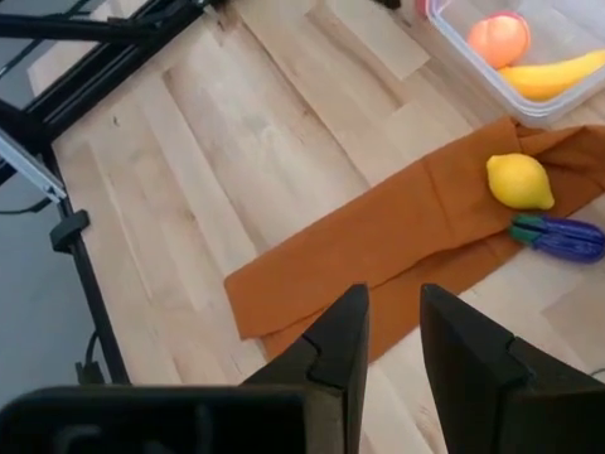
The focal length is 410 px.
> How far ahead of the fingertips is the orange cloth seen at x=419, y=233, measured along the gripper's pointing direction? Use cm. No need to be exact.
~25 centimetres
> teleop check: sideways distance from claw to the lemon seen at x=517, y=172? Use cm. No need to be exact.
Right: 12 centimetres
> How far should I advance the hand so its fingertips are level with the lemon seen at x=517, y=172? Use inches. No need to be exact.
~9 inches
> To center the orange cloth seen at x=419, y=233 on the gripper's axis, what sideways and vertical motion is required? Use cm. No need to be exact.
Right: 4 centimetres; down: 8 centimetres
